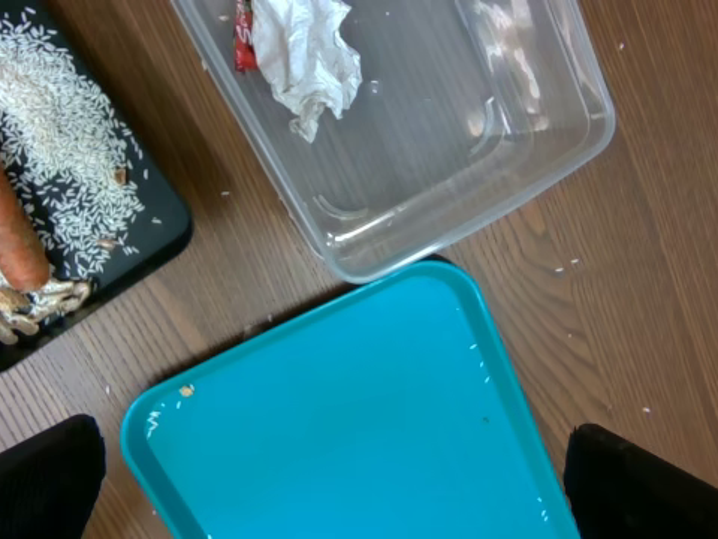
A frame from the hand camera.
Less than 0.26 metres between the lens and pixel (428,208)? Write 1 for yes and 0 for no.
0
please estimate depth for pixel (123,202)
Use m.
0.330
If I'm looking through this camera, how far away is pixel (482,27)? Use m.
0.360
